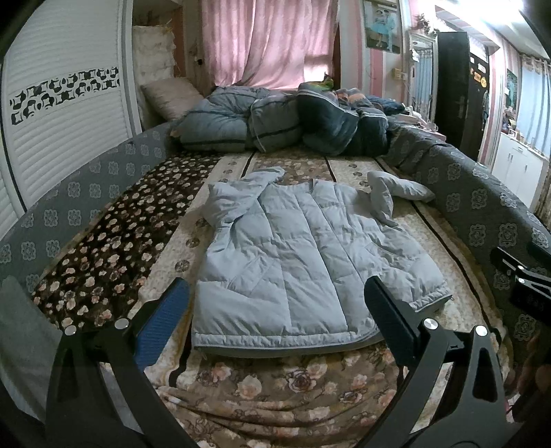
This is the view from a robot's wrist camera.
Between the light grey-blue quilted puffer jacket located at (296, 262) and the shoulder located at (238, 196), the greater distance from the camera belongs to the shoulder.
The camera sees pixel (275, 72) at a depth of 174.6 centimeters.
From the look of it, the pillow located at (172, 97) is 149.5 centimeters from the camera.
Between pixel (329, 279) and pixel (204, 388), the one more in the foreground is pixel (204, 388).
Comparing how far pixel (304, 238) and pixel (151, 96) are from the camera, the farther is pixel (151, 96).
As the crow flies, the pillow located at (172, 97) to the light grey-blue quilted puffer jacket located at (296, 262) is 183.3 centimeters.
The range from the camera to pixel (123, 198) is 86.3 centimeters.
